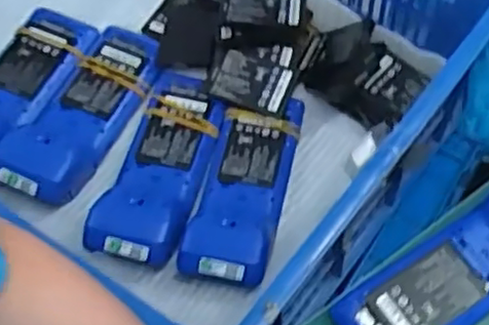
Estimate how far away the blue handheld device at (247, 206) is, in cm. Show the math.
Opposite edges: (292, 99), (240, 288)
Physical size ≈ 19.3 cm
Size in pixels = sqrt((292 - 240)^2 + (288 - 99)^2) = 196 px
Focal length ≈ 680 px
Distance from the camera = focal length * physical size / size in pixels = 680 * 19.3 / 196 = 67.0 cm
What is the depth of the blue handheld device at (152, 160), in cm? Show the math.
Opposite edges: (194, 78), (120, 259)
Physical size ≈ 19.3 cm
Size in pixels = sqrt((194 - 120)^2 + (259 - 78)^2) = 196 px
Distance from the camera = focal length * physical size / size in pixels = 680 * 19.3 / 196 = 67.0 cm
